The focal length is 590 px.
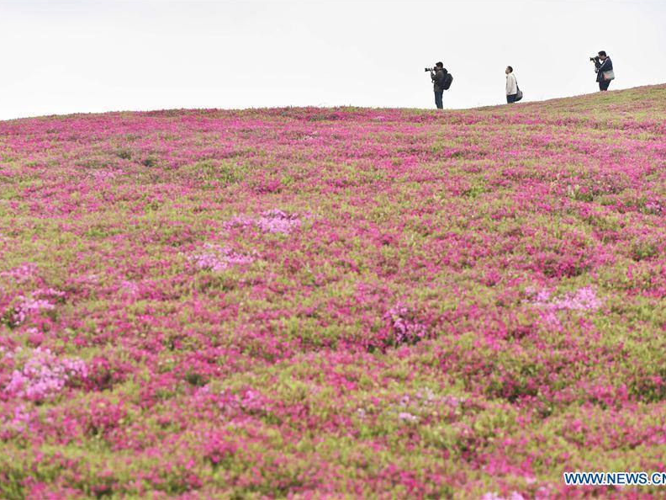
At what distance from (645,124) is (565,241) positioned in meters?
21.4

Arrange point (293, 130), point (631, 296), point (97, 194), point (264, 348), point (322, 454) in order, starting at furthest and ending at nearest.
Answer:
point (293, 130), point (97, 194), point (631, 296), point (264, 348), point (322, 454)

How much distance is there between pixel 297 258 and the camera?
562 inches

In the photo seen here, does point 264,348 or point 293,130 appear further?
point 293,130

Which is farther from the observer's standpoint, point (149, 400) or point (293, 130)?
point (293, 130)

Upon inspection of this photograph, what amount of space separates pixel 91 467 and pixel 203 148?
69.4ft

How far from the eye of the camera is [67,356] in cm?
980

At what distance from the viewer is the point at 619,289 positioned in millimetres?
12896

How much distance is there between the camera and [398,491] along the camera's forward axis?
7096 mm

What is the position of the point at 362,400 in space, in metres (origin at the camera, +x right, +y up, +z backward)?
(0.44, -2.28, -8.95)

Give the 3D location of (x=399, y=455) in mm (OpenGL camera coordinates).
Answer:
(887, -2735, -7853)

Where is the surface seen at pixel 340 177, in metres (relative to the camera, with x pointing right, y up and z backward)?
(0.26, 2.67, -21.59)

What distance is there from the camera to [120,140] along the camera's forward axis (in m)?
29.3

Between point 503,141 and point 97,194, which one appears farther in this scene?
point 503,141

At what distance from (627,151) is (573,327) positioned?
1663 cm

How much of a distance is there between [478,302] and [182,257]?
6.99 m

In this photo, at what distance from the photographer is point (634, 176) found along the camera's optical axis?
21021mm

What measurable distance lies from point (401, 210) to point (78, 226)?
9.40 metres

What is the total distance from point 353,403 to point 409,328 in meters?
2.99

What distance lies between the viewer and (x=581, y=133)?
99.8ft

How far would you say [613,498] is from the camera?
7237 mm

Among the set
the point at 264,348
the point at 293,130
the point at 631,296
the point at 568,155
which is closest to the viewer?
the point at 264,348

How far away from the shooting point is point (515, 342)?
35.6 ft
